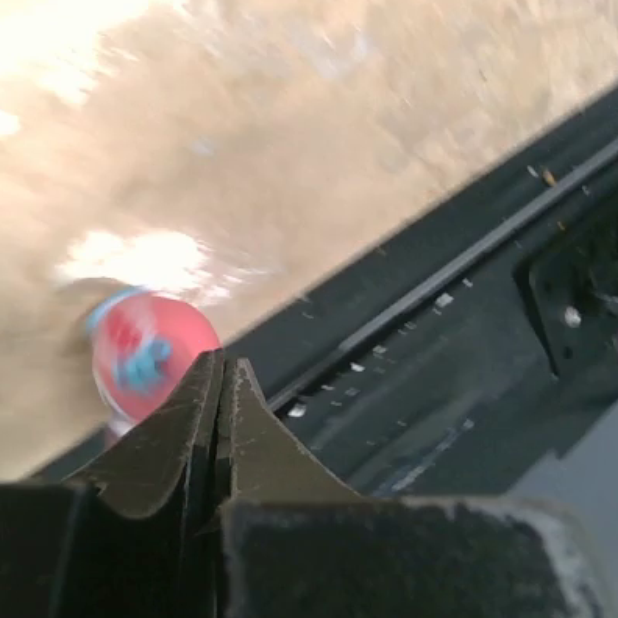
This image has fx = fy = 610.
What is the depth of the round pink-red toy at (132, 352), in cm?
18.0
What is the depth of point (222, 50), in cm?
22.4
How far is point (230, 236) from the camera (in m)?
0.232
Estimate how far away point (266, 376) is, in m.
0.250
